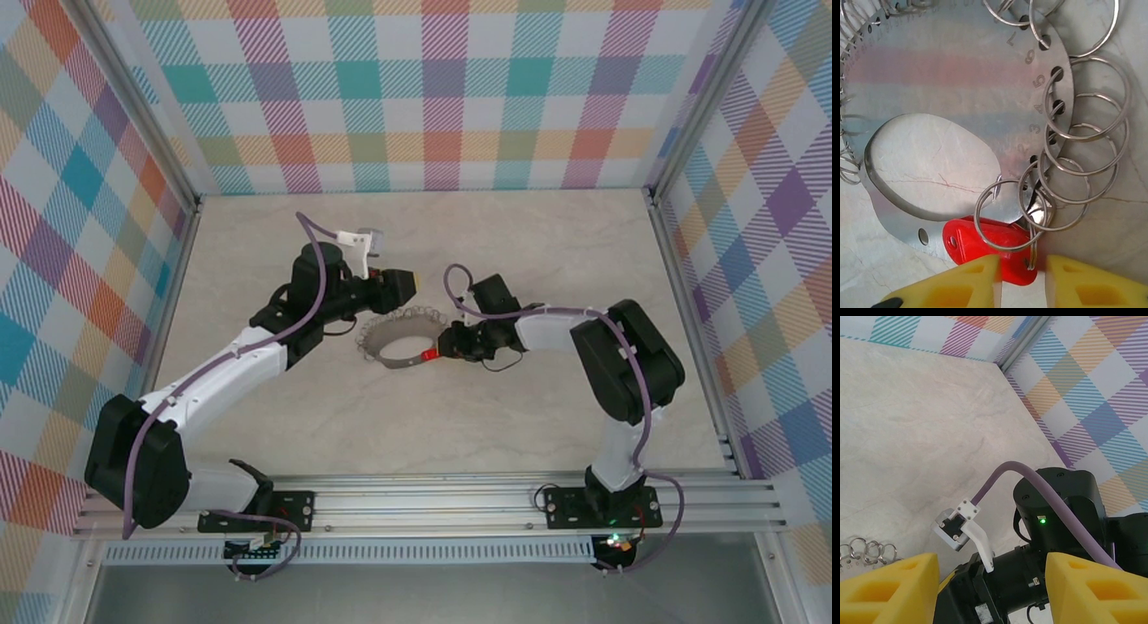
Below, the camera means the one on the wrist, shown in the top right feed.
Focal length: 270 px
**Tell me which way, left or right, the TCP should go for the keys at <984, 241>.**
left

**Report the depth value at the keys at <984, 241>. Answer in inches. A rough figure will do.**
4

